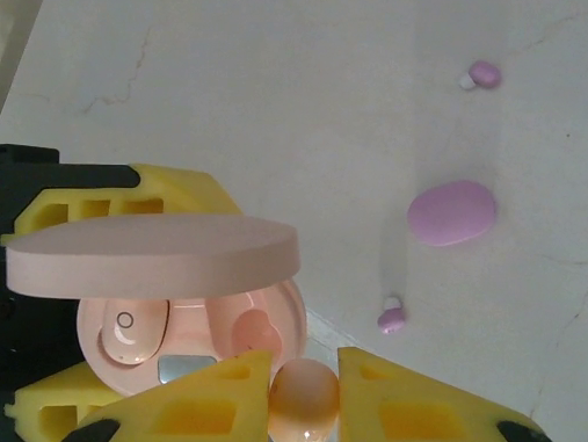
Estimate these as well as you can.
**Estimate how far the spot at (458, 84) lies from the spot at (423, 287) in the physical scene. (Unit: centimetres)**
15.4 centimetres

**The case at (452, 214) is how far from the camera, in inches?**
12.2 inches

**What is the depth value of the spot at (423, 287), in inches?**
13.5 inches

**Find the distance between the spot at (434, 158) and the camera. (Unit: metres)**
0.342 metres

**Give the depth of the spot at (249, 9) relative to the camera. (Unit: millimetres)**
421 millimetres

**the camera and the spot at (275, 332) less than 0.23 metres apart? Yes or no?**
Yes

